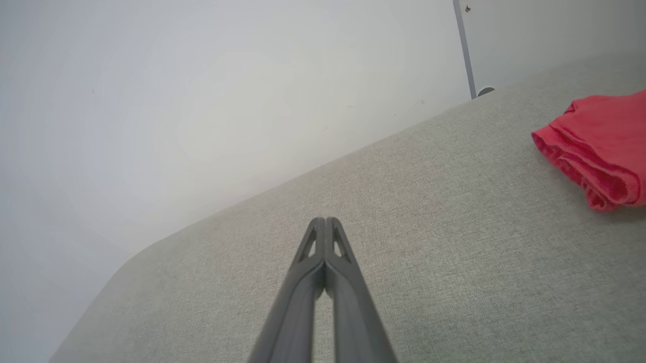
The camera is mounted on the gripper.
Prompt: From this vantage point, how far off is pixel (540, 114)? Roughly is fine. Answer in a sentence.
Response: The distance between the lens and pixel (540, 114) is 270 millimeters.

Prompt: Can you tell how far pixel (456, 315) is from the camera? Roughly is fine. Answer in a sentence.
Response: The distance from the camera to pixel (456, 315) comes out to 164 millimeters.

Prompt: For this image, determine the depth of the garment at (595, 141). Roughly is fine. Answer in a sentence.
Response: Along the camera's viewing axis, the garment at (595, 141) is 166 millimeters out.

Prompt: So how far away from us is pixel (247, 132) in this picture? Roughly is fine. Answer in a sentence.
Response: The distance from the camera to pixel (247, 132) comes out to 628 millimeters.

